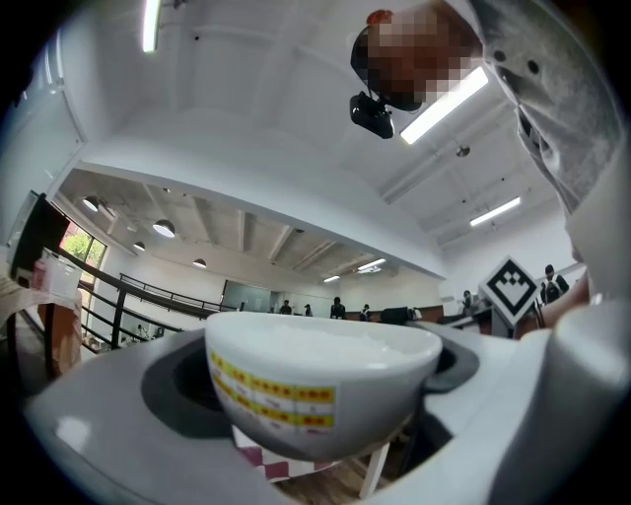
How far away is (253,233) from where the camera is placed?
17.128 ft

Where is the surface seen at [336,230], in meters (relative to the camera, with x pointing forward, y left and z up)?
(2.056, -0.269, 0.303)

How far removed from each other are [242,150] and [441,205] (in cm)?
440.5

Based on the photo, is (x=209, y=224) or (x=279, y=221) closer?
(x=279, y=221)

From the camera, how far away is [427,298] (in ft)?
14.453

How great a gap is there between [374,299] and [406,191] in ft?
14.866

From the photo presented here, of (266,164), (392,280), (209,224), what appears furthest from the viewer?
(392,280)

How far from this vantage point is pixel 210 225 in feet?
15.730

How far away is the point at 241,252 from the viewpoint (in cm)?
605.4

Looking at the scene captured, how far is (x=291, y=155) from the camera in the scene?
84.08 inches

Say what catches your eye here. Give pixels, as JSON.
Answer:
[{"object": "bowl", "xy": [315, 379]}]

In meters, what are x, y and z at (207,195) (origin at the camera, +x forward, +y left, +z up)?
(1.464, 1.296, 0.664)

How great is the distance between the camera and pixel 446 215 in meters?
3.285

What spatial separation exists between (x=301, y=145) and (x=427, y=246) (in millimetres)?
3863

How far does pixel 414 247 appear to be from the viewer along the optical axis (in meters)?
3.065

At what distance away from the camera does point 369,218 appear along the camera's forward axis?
2535 millimetres

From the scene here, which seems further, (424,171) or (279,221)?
(424,171)

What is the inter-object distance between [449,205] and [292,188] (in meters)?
3.854
